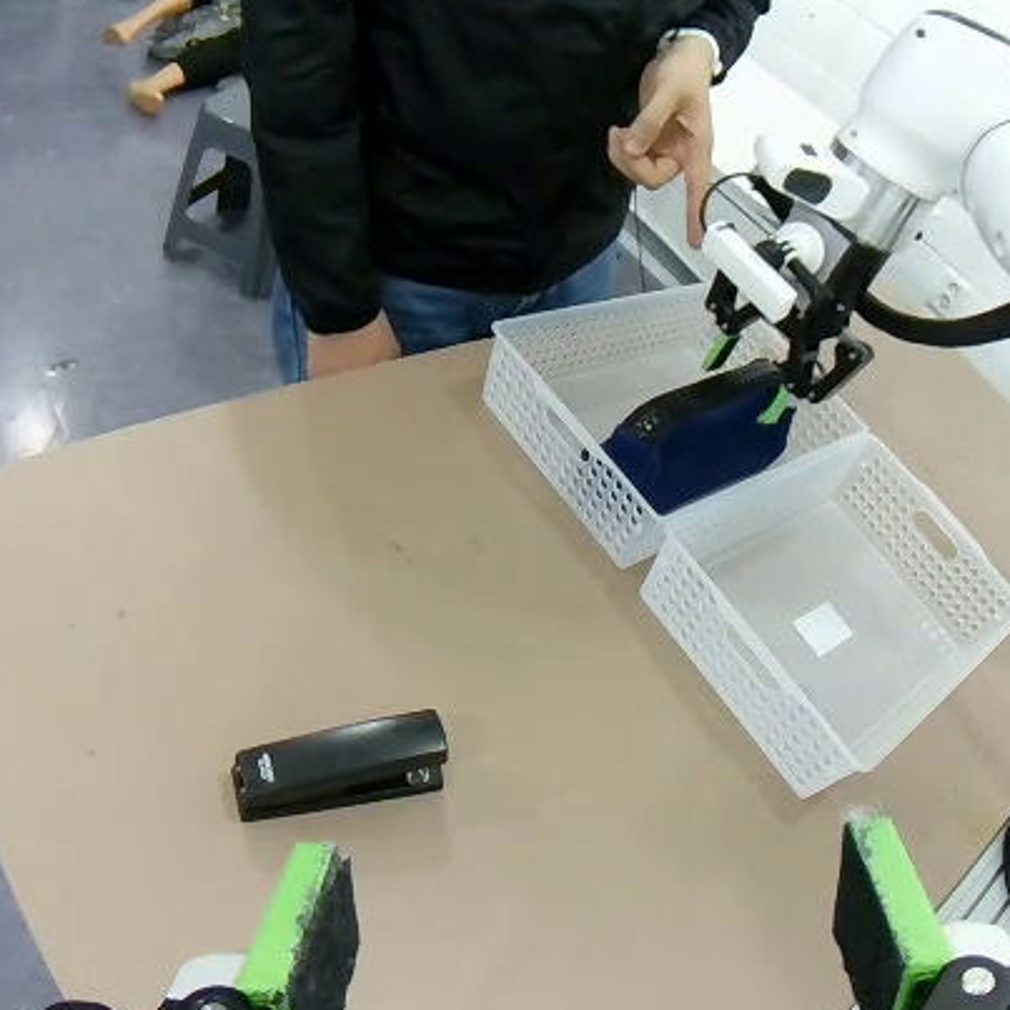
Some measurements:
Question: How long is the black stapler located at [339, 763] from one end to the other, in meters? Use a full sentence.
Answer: The physical length of the black stapler located at [339, 763] comes to roughly 0.116 m.

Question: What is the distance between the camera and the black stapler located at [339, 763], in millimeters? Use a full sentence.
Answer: The camera sees the black stapler located at [339, 763] at a depth of 464 mm.

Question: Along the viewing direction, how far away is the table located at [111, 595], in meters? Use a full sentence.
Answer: The distance from the camera to the table located at [111, 595] is 0.512 m.

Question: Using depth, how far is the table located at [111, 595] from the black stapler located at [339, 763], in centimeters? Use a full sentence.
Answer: The straight-line distance between the table located at [111, 595] and the black stapler located at [339, 763] is 18.8 cm.

